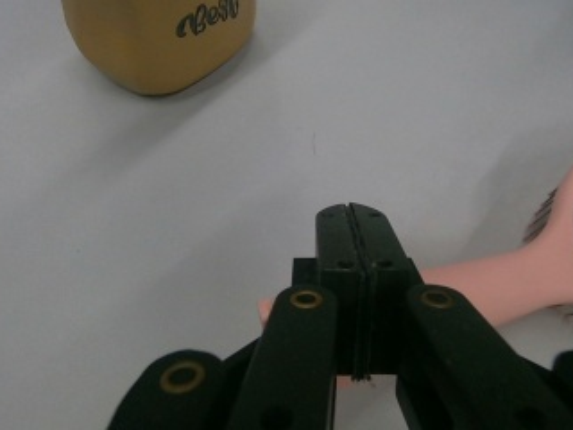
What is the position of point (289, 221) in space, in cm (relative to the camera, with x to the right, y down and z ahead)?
(0.1, 0.2, 15.6)

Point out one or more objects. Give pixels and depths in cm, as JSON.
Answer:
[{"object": "tan cup", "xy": [160, 45], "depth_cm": 15.7}, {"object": "hairbrush", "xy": [500, 276], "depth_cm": 11.9}]

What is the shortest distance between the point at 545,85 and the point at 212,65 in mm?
166

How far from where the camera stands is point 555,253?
0.403 feet

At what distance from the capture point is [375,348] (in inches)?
3.07

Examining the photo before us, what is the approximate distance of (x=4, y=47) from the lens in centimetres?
19.6

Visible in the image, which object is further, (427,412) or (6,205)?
(6,205)

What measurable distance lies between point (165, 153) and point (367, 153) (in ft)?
0.288

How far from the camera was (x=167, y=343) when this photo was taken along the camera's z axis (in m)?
0.135

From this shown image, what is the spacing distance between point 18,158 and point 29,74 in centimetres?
4.9

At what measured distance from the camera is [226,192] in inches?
6.35

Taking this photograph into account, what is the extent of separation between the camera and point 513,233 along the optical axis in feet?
0.505

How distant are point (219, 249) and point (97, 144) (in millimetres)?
74

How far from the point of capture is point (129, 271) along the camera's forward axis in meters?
0.146

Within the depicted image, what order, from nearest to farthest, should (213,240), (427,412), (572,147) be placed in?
1. (427,412)
2. (213,240)
3. (572,147)

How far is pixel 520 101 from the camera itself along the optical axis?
18.5cm

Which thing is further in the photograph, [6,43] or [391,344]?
[6,43]

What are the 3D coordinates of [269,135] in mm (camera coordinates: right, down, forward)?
(-7, -36, 174)
